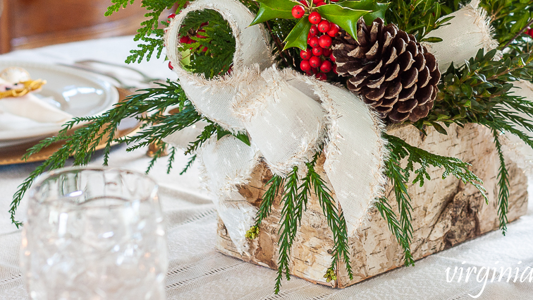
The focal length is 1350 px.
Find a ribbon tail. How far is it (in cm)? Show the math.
Pixel: (352, 153)
Opposite edges: (340, 88), (362, 225)
Apparent size = √((362 − 340)² + (225 − 88)²) = 139 px
Actual size ≈ 11.0 cm
Distance from the camera = focal length × actual size / apparent size = 1350 × 11.0 / 139 = 106.8 cm
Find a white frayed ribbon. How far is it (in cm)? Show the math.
Pixel: (278, 119)
Opposite edges: (166, 37), (380, 195)
Apparent size = √((380 − 166)² + (195 − 37)²) = 266 px
Actual size ≈ 21.3 cm
Distance from the camera = focal length × actual size / apparent size = 1350 × 21.3 / 266 = 108.1 cm
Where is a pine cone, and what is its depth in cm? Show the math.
Pixel: (388, 71)
Opposite edges: (339, 36), (431, 106)
Apparent size = √((431 − 339)² + (106 − 36)²) = 116 px
Actual size ≈ 9.2 cm
Distance from the camera = focal length × actual size / apparent size = 1350 × 9.2 / 116 = 107.1 cm
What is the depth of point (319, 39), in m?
1.062
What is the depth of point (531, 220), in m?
1.280
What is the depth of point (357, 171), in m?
1.067
